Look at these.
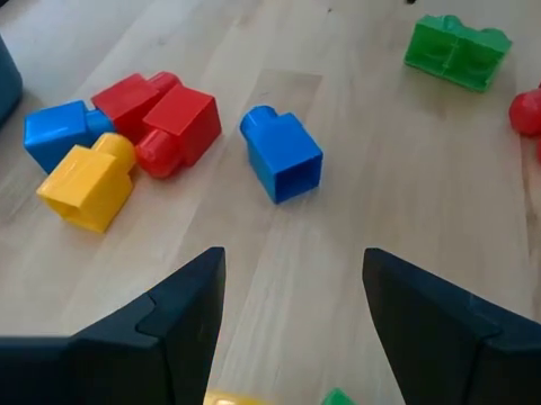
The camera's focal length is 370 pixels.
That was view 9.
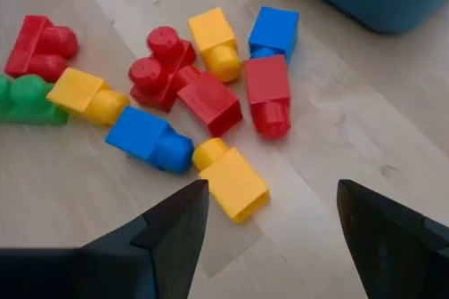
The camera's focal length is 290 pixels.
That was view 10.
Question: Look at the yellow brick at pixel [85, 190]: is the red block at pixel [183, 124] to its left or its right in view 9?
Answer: right

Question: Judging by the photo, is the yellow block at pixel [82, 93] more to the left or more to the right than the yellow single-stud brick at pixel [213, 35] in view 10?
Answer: left

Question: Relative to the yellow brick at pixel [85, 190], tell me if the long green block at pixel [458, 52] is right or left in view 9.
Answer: right

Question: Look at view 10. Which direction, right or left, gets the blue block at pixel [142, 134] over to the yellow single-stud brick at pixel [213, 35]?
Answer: right

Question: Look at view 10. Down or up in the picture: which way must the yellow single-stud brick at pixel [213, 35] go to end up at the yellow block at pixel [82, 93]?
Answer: down

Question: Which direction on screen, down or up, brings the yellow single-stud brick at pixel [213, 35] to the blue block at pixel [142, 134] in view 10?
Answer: down

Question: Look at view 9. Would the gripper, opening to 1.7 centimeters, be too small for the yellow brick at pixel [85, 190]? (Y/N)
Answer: Y

